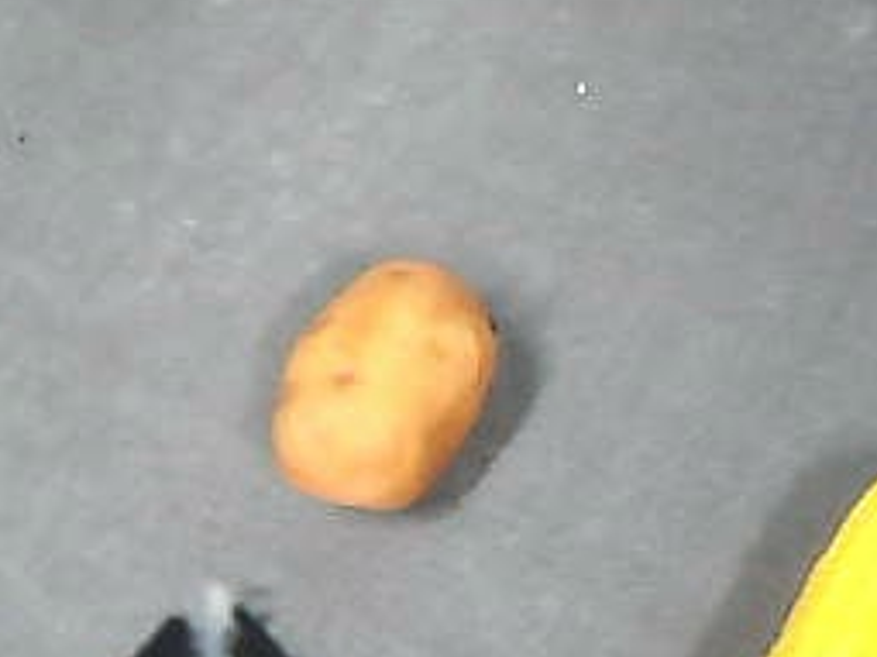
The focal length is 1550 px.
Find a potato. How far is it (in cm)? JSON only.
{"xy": [386, 383], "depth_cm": 48.2}
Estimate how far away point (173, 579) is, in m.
0.519
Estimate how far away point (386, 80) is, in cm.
61.8
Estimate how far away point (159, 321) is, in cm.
57.6
